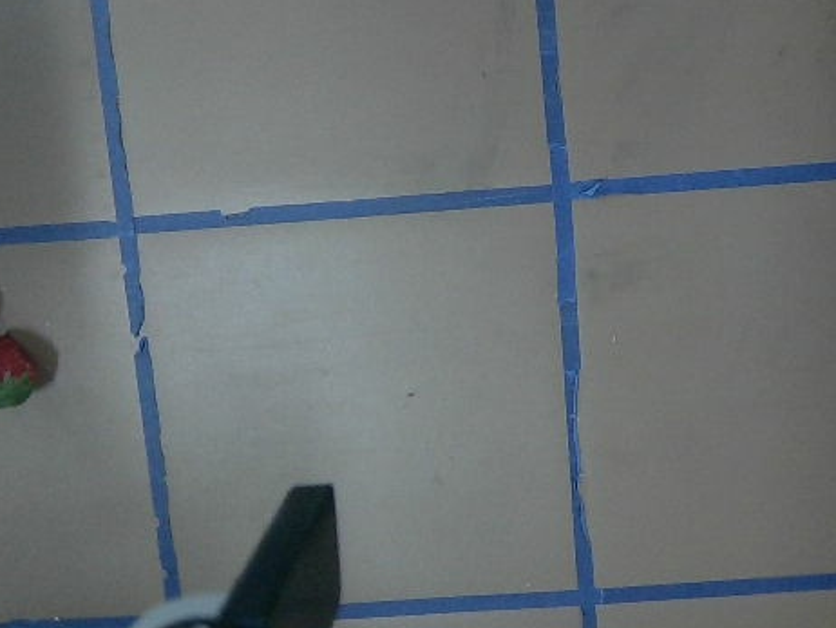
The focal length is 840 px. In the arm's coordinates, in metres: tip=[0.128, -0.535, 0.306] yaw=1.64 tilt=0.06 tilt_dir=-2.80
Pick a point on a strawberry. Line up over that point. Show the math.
Strawberry: at (4, 377)
Where the gripper would land: (560, 273)
Offset right in the image ~ -0.302 m
Offset up in the image ~ -0.048 m
Image right, in the arm's axes = (cos(yaw), sin(yaw)) = (cos(1.64), sin(1.64)) = (-0.069, 0.998)
Image up, in the arm's axes = (-sin(yaw), cos(yaw)) = (-0.998, -0.069)
Move = offset right * image right + offset up * image up = -0.302 * (-0.069, 0.998) + (-0.048) * (-0.998, -0.069) = (0.069, -0.298) m
Goal = tip + move = (0.128, -0.535) + (0.069, -0.298) = (0.197, -0.833) m
Distance to move = sqrt(0.069**2 + (-0.298)**2) = 0.306 m
Lined up before moving (within 0.02 m)? 0.306 >= 0.02, so no
